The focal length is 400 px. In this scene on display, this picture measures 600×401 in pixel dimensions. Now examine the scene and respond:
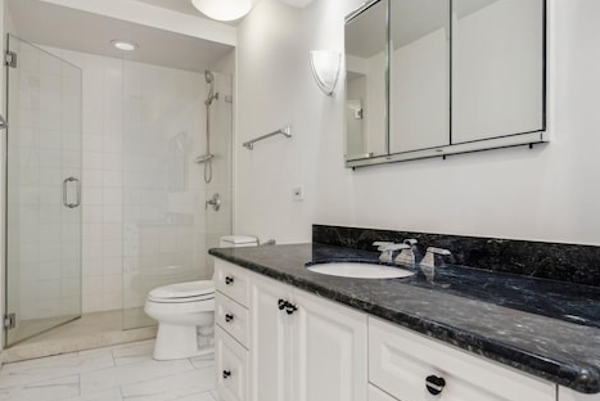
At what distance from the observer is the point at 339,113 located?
78.7 inches

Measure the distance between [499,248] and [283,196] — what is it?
1.51m

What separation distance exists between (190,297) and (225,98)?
1.61 metres

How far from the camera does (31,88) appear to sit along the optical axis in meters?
2.98

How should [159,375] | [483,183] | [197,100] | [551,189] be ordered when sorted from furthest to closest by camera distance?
[197,100] > [159,375] > [483,183] > [551,189]

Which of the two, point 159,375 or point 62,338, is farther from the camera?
point 62,338

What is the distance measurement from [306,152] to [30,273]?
84.8 inches

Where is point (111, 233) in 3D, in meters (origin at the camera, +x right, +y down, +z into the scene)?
(-1.59, 0.28, 3.53)

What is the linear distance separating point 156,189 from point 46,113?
0.92 meters

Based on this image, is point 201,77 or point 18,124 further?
point 201,77

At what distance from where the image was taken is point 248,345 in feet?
4.82

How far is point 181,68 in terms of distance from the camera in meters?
3.65

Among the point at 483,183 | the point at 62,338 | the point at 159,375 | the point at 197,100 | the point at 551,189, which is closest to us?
the point at 551,189

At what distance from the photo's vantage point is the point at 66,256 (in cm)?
322

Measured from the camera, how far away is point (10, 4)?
2.66m

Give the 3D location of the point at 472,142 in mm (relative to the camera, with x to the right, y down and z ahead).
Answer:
(568, -191, 1305)

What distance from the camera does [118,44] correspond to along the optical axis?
3.23 meters

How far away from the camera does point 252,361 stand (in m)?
1.45

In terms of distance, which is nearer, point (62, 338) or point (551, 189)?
point (551, 189)

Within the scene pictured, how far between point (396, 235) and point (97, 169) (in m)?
2.82

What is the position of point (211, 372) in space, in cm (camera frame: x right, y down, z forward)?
(-51, 100, 234)

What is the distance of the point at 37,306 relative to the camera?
9.72ft

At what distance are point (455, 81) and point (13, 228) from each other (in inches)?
110
